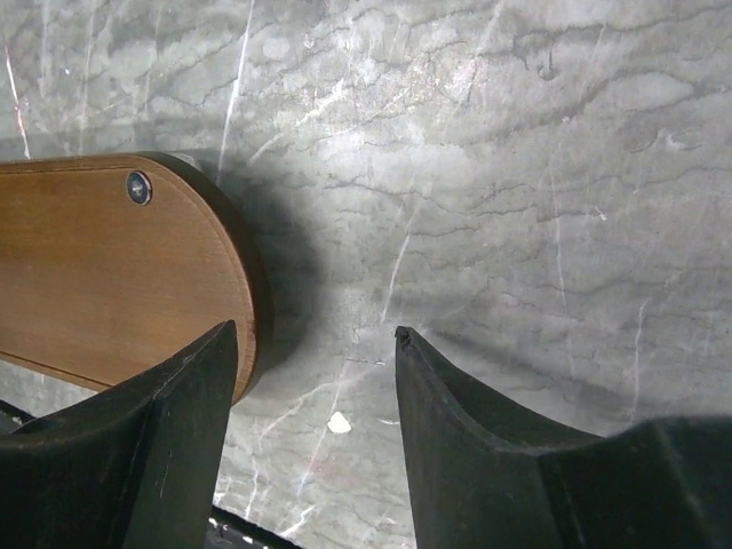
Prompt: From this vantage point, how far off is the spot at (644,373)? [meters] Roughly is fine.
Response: Roughly 0.13 m.

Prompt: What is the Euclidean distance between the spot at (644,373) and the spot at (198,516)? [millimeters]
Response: About 117 mm, straight-line.

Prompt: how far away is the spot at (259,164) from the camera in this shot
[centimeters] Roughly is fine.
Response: 17 cm or so.

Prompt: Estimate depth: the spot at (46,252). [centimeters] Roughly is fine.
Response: I'd estimate 21 cm.

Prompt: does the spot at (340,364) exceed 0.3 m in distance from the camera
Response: no

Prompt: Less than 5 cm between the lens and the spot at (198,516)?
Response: no

